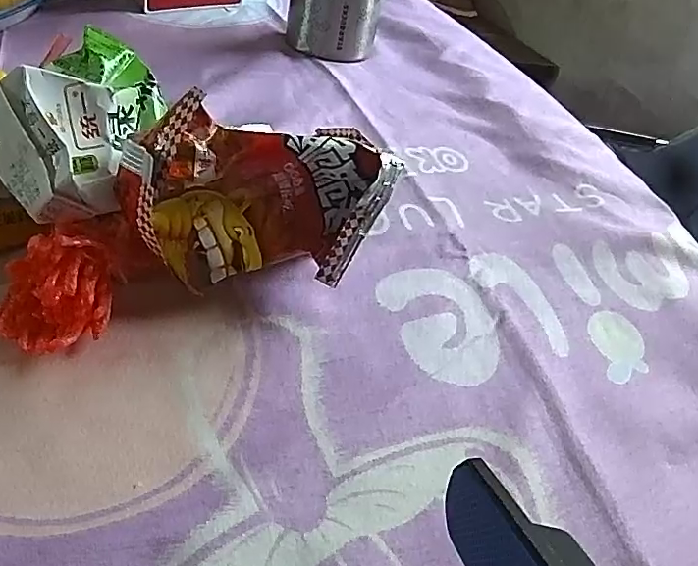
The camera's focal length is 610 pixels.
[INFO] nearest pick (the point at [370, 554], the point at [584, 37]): The point at [370, 554].
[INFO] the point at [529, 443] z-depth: 218 mm.
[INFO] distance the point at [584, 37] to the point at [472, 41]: 929 mm.
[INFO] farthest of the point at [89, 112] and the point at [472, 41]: The point at [472, 41].
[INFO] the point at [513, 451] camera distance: 214 mm.
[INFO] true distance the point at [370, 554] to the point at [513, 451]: 70 mm.
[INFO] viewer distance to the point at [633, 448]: 225 mm.
